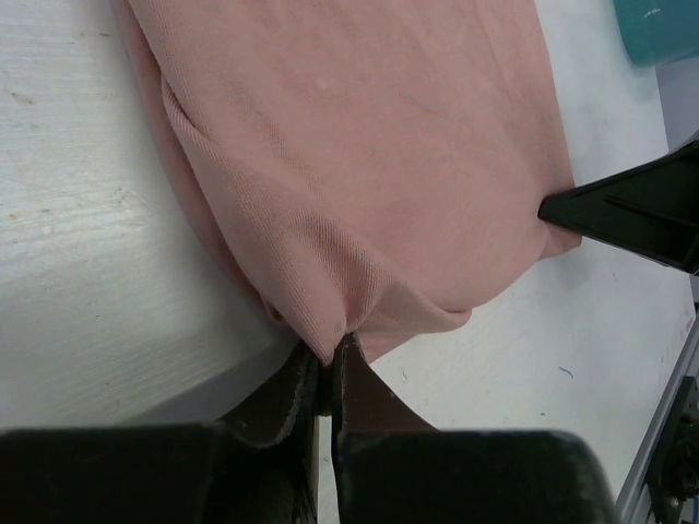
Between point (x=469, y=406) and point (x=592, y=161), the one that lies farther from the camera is point (x=592, y=161).
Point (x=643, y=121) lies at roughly 0.489 m from the camera.
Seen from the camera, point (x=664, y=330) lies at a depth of 0.478 m.
